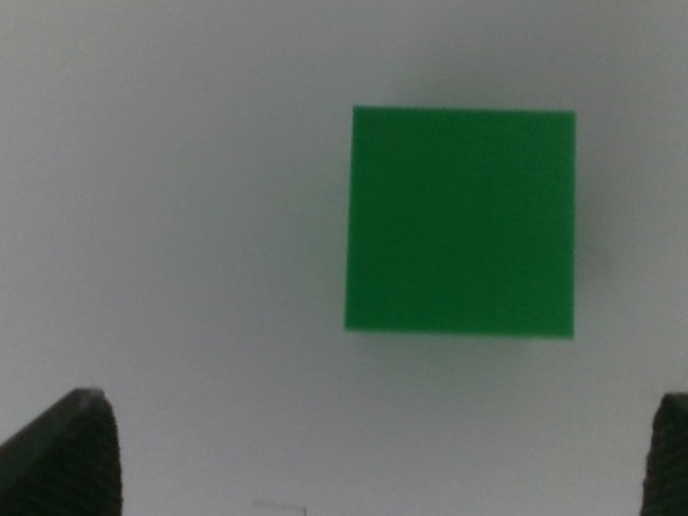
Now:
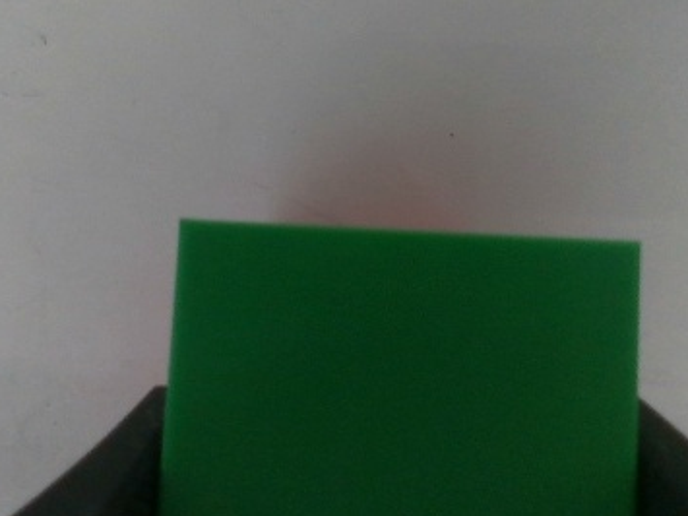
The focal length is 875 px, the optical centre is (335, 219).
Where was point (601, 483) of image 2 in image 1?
on the gripper
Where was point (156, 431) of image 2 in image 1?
on the gripper
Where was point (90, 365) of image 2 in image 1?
out of view
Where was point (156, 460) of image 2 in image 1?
on the gripper
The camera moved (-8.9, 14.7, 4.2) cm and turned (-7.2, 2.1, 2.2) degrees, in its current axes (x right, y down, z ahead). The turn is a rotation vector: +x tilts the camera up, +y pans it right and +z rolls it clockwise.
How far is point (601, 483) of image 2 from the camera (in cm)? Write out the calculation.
Same point in image 1: it moves with the camera, so can't triangulate
Depth by eye ≈ 10.0 cm
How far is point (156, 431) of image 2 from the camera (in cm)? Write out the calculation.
Same point in image 1: it moves with the camera, so can't triangulate
Depth by eye ≈ 10.1 cm
